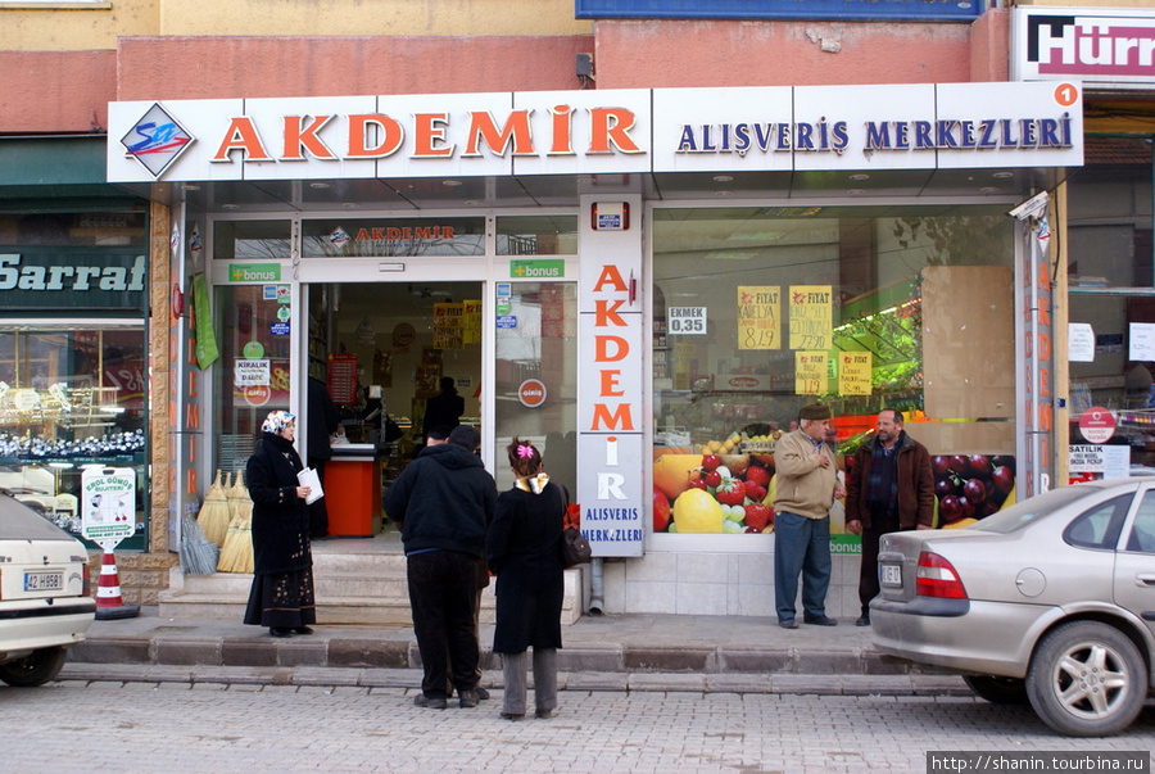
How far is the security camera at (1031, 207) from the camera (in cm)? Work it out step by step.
Endpoints: (1011, 217), (1048, 193)
Physical size ≈ 38.5 cm
Size in pixels = √((1048 − 1011)² + (217 − 193)²) = 44 px
Focal length ≈ 1150 px
Depth = focal length × physical size ÷ size in pixels = 1150 × 38.5 ÷ 44 = 1006.2 cm
